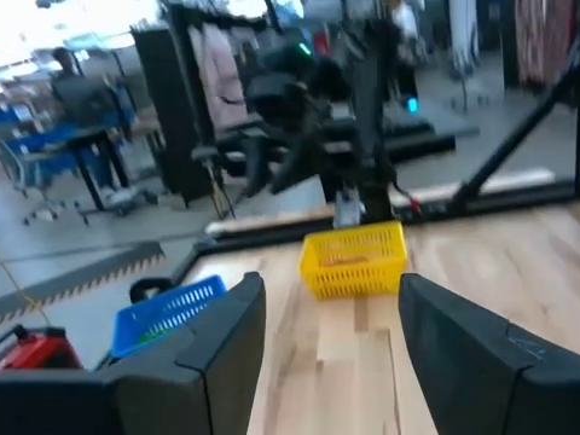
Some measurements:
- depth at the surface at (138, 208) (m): 4.559
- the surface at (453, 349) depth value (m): 0.075
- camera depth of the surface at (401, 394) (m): 0.381
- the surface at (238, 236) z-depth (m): 0.817
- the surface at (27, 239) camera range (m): 4.342
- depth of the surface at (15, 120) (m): 4.786
